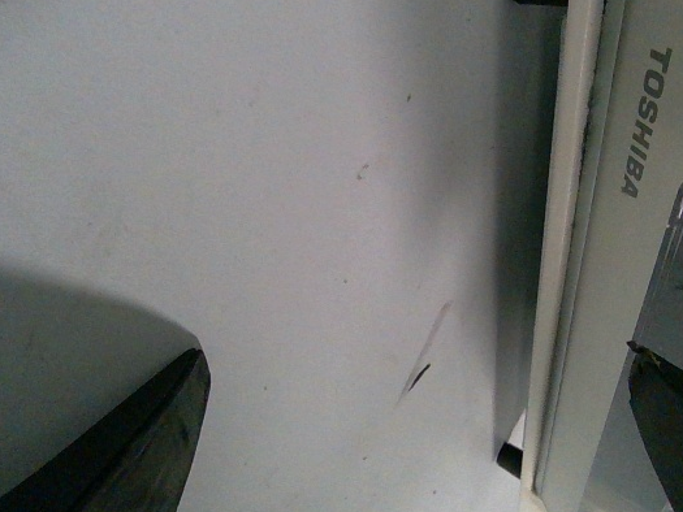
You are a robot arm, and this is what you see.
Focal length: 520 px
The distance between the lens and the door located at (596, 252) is 16 cm.
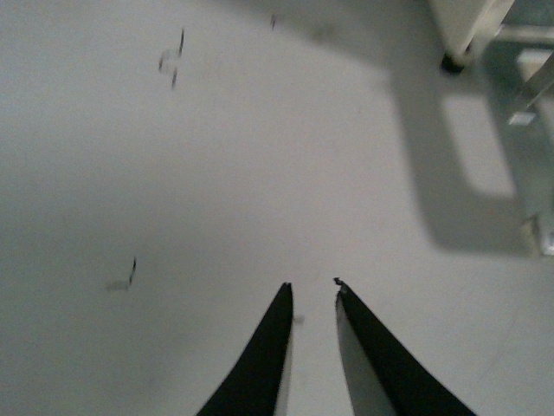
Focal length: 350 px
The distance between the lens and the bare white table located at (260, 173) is 22 cm.
